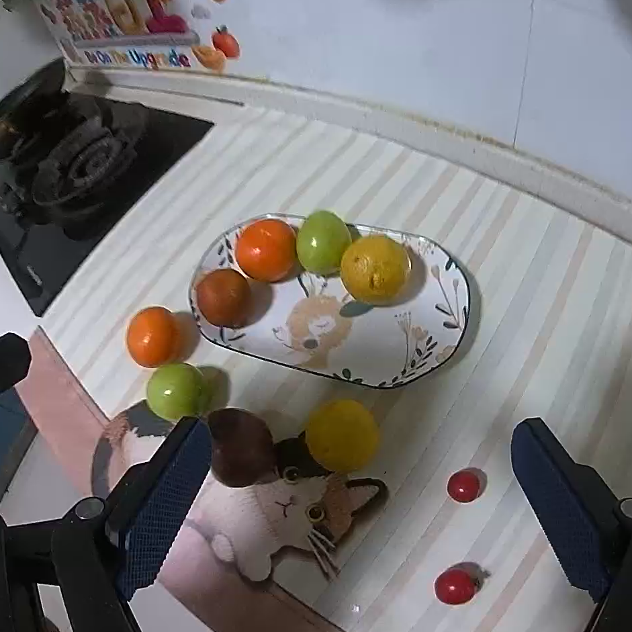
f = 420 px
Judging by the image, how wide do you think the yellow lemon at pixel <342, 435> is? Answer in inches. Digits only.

2.2

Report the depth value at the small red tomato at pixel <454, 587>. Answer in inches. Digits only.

10.1

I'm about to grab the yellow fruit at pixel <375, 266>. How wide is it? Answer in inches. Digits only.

2.3

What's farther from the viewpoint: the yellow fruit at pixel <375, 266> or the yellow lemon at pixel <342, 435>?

yellow fruit

